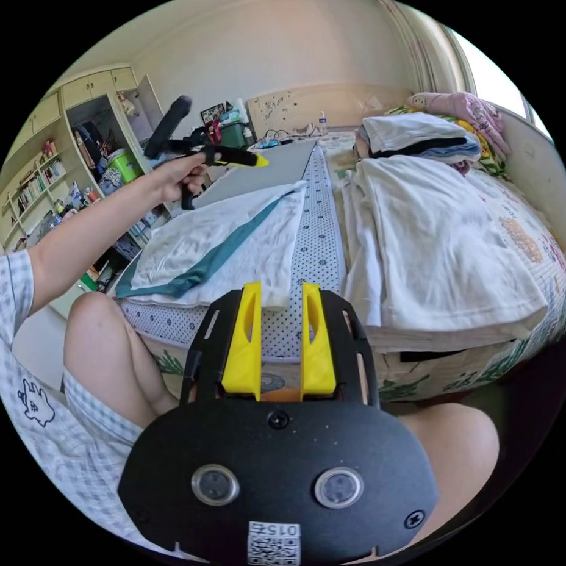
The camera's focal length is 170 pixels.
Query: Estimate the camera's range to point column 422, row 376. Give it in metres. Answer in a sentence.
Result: Relative to the camera, point column 422, row 376 sits at a depth of 0.219 m.
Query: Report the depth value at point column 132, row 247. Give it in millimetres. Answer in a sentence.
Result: From the viewpoint of this photo, point column 132, row 247 is 1733 mm away.
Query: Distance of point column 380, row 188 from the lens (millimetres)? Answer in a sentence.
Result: Relative to the camera, point column 380, row 188 sits at a depth of 318 mm.
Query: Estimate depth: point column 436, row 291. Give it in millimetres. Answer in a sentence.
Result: Along the camera's viewing axis, point column 436, row 291 is 188 mm out.
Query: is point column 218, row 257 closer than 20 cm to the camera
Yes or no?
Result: no
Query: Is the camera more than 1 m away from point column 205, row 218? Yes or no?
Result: no
